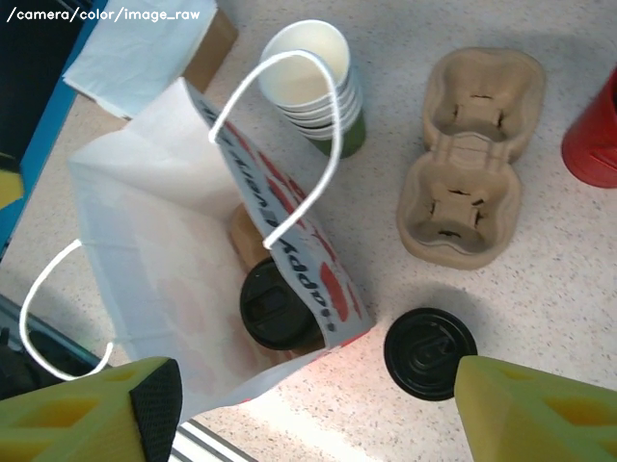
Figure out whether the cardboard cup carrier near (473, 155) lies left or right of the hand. Right.
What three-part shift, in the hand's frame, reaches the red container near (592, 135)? 261 mm right, 2 mm up, 287 mm forward.
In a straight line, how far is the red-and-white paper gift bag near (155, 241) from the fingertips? About 278 mm.
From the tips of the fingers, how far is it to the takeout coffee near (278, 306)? About 254 mm.
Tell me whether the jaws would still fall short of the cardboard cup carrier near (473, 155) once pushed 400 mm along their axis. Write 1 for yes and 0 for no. 0
